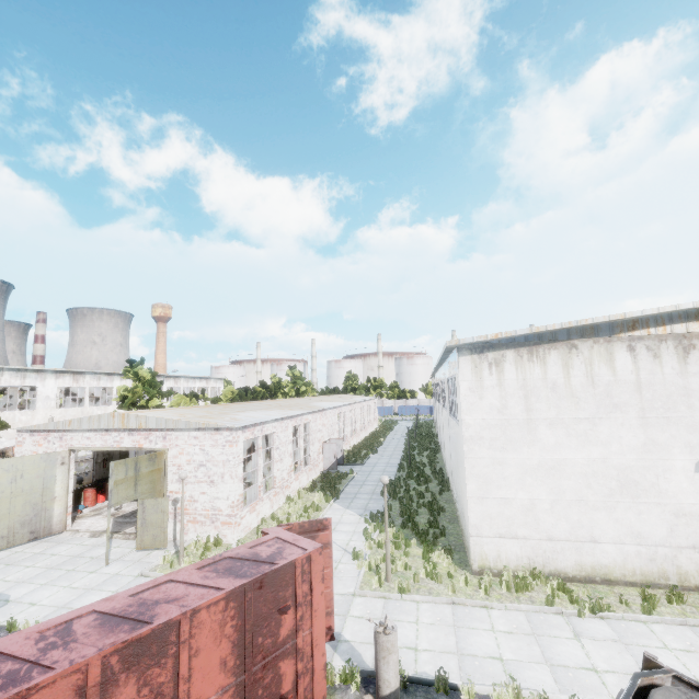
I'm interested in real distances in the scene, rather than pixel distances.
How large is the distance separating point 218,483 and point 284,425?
6.04 m

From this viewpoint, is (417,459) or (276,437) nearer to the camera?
(276,437)

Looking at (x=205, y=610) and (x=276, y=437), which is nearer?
(x=205, y=610)

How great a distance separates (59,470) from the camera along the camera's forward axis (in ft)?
56.2

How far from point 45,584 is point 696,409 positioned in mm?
22846

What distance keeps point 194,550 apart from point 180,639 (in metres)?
10.7

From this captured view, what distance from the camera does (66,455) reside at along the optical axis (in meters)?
17.4

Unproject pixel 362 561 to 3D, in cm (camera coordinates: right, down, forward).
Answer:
(47, 774, 1272)

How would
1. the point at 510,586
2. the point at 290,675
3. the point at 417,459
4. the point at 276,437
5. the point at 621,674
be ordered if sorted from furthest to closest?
the point at 417,459, the point at 276,437, the point at 510,586, the point at 621,674, the point at 290,675

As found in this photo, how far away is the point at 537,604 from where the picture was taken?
10.4m

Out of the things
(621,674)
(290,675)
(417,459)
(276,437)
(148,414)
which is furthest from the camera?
(417,459)

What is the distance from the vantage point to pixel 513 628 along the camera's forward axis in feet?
30.8

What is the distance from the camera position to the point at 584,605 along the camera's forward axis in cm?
978

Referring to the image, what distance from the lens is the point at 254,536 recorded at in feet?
49.7

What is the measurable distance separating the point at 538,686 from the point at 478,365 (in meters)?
8.51

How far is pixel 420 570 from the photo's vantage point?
12087mm

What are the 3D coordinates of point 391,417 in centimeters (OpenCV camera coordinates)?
(918, 1502, 7583)

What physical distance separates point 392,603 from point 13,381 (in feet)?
149

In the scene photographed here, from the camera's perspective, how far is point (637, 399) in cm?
1162

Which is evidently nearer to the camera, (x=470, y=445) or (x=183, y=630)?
(x=183, y=630)

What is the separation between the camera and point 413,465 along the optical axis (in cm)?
2800

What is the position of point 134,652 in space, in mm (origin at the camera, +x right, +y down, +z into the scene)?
(-3034, 4286, 4936)

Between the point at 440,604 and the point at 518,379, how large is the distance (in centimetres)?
760
